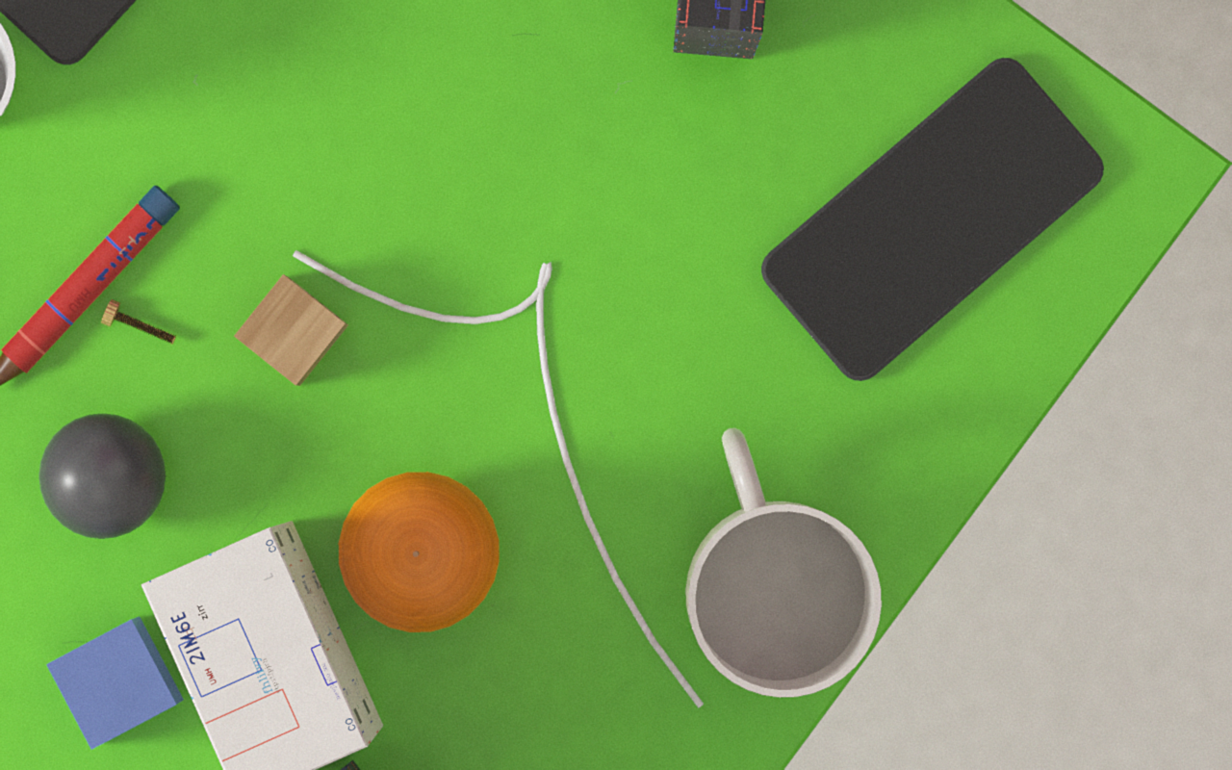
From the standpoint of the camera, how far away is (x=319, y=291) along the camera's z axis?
2.598m

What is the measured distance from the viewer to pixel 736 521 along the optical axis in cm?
250.0

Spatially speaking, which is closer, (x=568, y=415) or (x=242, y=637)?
(x=242, y=637)

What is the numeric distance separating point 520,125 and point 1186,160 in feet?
0.996

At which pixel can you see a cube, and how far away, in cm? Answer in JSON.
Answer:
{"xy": [291, 330], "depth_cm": 256.2}

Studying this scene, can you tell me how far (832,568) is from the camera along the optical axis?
8.507 ft

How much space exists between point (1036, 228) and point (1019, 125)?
1.86 inches

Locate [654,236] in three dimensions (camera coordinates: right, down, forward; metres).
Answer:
(0.017, -0.068, 2.598)

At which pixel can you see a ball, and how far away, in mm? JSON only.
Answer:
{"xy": [102, 475], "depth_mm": 2541}

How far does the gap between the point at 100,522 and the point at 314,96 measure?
0.219m

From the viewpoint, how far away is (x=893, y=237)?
8.497ft

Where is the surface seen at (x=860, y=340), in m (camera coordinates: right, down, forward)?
(0.111, -0.020, 2.589)

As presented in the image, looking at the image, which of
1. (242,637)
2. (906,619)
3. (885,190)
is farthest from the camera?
(906,619)

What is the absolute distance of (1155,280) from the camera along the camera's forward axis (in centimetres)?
335.9

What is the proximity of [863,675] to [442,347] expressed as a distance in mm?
814

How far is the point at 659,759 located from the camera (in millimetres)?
2597

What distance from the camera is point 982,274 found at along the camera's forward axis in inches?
101.96

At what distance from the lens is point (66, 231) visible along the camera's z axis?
2.598 meters

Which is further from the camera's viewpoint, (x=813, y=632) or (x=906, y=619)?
(x=906, y=619)
